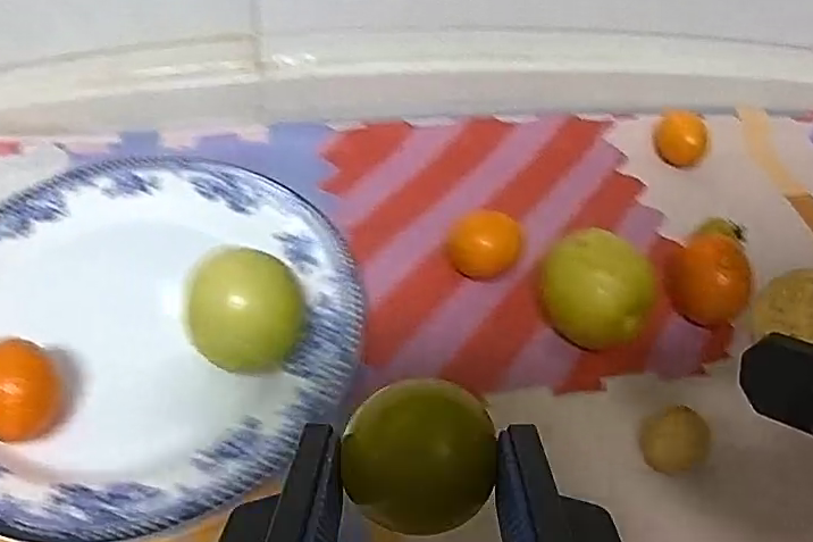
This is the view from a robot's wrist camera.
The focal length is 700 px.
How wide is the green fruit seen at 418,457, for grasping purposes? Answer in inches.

About 1.0 inches, judging by the image.

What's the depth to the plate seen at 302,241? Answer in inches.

12.6 inches, roughly.

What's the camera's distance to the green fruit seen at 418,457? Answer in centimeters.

I'd say 10.8 centimeters.

